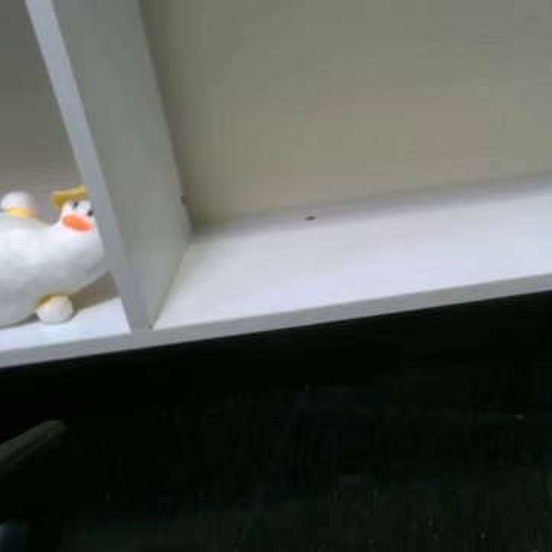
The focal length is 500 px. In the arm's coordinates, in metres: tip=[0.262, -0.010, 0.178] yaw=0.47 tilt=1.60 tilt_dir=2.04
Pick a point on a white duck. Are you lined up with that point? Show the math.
White duck: pixel (16, 261)
Where the gripper would land, going straight down: below the picture
Error right in the picture ≈ -0.199 m
Error up in the picture ≈ 0.207 m
Picture right, in the arm's axes = (cos(yaw), sin(yaw)) = (cos(0.47), sin(0.47)) = (0.892, 0.453)
Picture up, in the arm's axes = (-sin(yaw), cos(yaw)) = (-0.453, 0.892)
Move = error right * picture right + error up * picture up = -0.199 * (0.892, 0.453) + 0.207 * (-0.453, 0.892) = (-0.271, 0.094) m
New position = tip + move = (0.262, -0.010) + (-0.271, 0.094) = (-0.009, 0.084) m
Distance to move = sqrt((-0.271)^2 + 0.094^2) = 0.287 m
Lined up (within 0.02 m)? 0.287 >= 0.02, so no
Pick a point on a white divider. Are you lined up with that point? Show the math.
White divider: pixel (91, 31)
Where the gripper would land, going straight down: below the picture
Error right in the picture ≈ -0.120 m
Error up in the picture ≈ 0.241 m
Picture right, in the arm's axes = (cos(yaw), sin(yaw)) = (cos(0.47), sin(0.47)) = (0.892, 0.453)
Picture up, in the arm's axes = (-sin(yaw), cos(yaw)) = (-0.453, 0.892)
Move = error right * picture right + error up * picture up = -0.120 * (0.892, 0.453) + 0.241 * (-0.453, 0.892) = (-0.216, 0.161) m
New position = tip + move = (0.262, -0.010) + (-0.216, 0.161) = (0.046, 0.151) m
Distance to move = sqrt((-0.216)^2 + 0.161^2) = 0.269 m
Lined up (within 0.02 m)? 0.269 >= 0.02, so no
